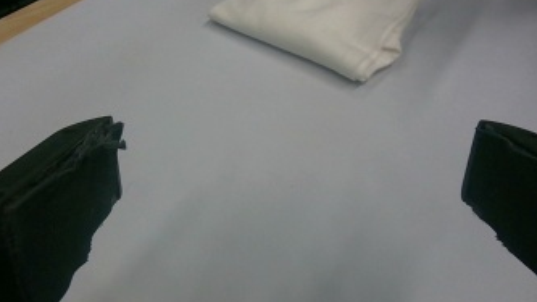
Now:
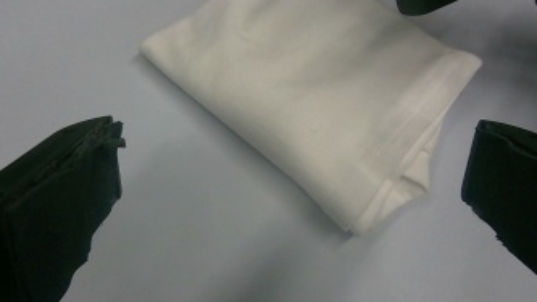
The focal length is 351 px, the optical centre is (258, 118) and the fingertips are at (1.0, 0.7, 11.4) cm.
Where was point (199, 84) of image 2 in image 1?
[250, 24]
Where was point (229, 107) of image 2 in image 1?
[271, 30]
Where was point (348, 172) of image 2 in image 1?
[349, 47]
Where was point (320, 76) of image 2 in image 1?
[325, 5]
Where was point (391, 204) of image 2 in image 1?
[379, 63]
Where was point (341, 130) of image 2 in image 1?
[341, 28]
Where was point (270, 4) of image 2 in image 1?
out of view
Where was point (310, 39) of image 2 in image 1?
out of view
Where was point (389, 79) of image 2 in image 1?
[369, 0]
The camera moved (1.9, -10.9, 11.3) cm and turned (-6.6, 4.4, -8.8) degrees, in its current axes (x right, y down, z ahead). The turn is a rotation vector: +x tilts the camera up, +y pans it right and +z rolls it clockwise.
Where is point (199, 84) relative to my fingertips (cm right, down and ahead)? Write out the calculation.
In image 1: (250, 24)
Lens distortion: small
With the camera's turn undone = (250, 24) rotated by (6.6, -4.4, 8.8) degrees = (240, -23)
Shift in y = -23 − 84 = -107 px
Pixels from centre = -23 − 118 = -141 px
Depth = (focal length × move down − pixels from centre × move ahead) ÷ shift = (351 × (-10.9) − (-141) × 11.3) ÷ (-107) = (-3825.9 − (-1593.3)) ÷ (-107) = -2232.6 ÷ (-107) = 20.9 cm
Right of the camera = (x − centre x) × depth ÷ focal length = (199 − 258) × 20.9 ÷ 351 = -3.5 cm
Down from the camera = (y − centre y) × depth ÷ focal length = (84 − 118) × 20.9 ÷ 351 = -2.0 cm
Offset = (right, down, depth) − fingertips = (-3.5, -2.0, 20.9) − (1.0, 0.7, 11.4) = (-4.5, -2.7, 9.5) cm
Would the fingertips close on that exact spot? no
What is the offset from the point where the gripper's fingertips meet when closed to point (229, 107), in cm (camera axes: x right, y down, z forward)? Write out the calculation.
In image 1: (271, 30)
Lens distortion: small
With the camera's turn undone = (271, 30) rotated by (6.6, -4.4, 8.8) degrees = (261, -13)
Shift in y = -13 − 107 = -120 px
Pixels from centre = -13 − 118 = -131 px
Depth = (focal length × move down − pixels from centre × move ahead) ÷ shift = (351 × (-10.9) − (-131) × 11.3) ÷ (-120) = (-3825.9 − (-1480.3)) ÷ (-120) = -2345.6 ÷ (-120) = 19.5 cm
Right of the camera = (x − centre x) × depth ÷ focal length = (229 − 258) × 19.5 ÷ 351 = -1.6 cm
Down from the camera = (y − centre y) × depth ÷ focal length = (107 − 118) × 19.5 ÷ 351 = -0.6 cm
Offset = (right, down, depth) − fingertips = (-1.6, -0.6, 19.5) − (1.0, 0.7, 11.4) = (-2.6, -1.3, 8.1) cm
Would the fingertips close on that exact spot? no
